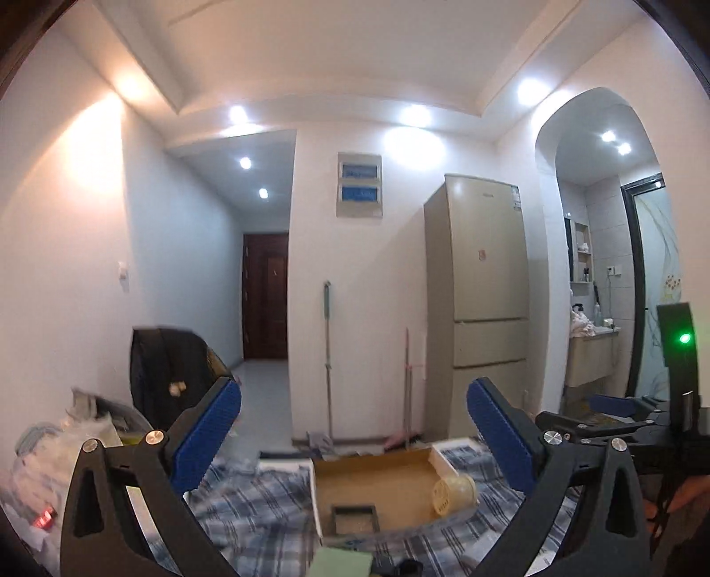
need distance pixel <256, 149> to pixel <375, 270>
Report lengths in m. Roughly is fine. Reply in plain English. They're about 1.6 m apart.
Which of pixel <375, 270> and pixel <256, 149> is the camera farther from? Reply in plain English. The more distant is pixel <256, 149>.
How far back from the lens is pixel <311, 179>? Report lengths in m. Roughly is fine. Reply in plain English. That's 1.8 m.
Tell me how far into the scene pixel <320, 112> sits, measured from the camera. Report lengths in m. Roughly is fine. Reply in plain English. Roughly 1.7 m.
